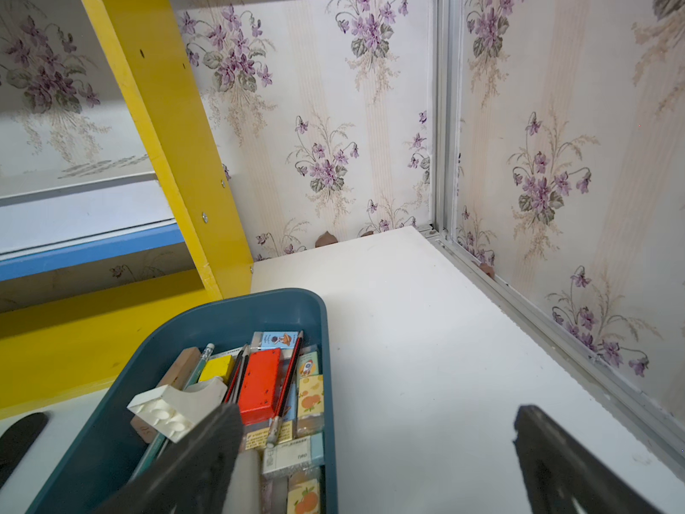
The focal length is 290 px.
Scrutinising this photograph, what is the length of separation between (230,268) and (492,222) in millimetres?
399

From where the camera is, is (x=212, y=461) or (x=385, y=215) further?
(x=385, y=215)

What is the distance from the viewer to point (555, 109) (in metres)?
0.31

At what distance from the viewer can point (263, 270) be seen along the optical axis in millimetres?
491

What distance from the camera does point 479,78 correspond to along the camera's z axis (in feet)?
1.38

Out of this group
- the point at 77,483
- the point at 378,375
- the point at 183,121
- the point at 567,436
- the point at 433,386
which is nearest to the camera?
the point at 567,436

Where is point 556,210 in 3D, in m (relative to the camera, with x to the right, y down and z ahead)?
(0.268, -0.053, 0.333)

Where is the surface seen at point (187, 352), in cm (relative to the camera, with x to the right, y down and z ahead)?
(-14.7, 8.6, 29.4)

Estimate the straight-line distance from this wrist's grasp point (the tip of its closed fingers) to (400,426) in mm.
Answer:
164

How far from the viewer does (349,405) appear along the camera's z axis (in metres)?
0.26

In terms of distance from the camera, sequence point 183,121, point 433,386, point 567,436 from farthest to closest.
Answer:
point 183,121, point 433,386, point 567,436

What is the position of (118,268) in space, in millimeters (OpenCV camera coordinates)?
(-365, 18, 515)

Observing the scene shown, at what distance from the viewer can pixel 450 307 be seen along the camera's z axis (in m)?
0.34

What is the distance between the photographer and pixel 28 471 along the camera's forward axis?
0.861 ft

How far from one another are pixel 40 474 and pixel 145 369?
0.343 ft

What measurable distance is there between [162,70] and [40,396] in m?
0.32

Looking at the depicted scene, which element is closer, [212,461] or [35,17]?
[212,461]

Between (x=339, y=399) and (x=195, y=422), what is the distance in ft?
0.37

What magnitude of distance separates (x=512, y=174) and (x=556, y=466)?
41.2 centimetres

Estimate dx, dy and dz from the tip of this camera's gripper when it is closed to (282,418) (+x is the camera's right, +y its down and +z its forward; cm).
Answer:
(-5.5, 6.6, 13.4)

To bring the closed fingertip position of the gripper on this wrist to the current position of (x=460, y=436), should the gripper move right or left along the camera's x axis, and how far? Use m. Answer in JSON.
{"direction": "right", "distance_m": 0.083}

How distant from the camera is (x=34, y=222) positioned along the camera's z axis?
26.4 centimetres

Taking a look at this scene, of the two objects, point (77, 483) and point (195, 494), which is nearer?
point (195, 494)

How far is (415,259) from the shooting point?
447 mm

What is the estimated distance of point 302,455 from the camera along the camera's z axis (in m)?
0.20

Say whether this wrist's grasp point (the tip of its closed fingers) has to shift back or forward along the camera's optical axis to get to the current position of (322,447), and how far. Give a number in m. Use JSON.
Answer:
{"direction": "forward", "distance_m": 0.110}

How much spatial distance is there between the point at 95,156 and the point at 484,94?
580 mm
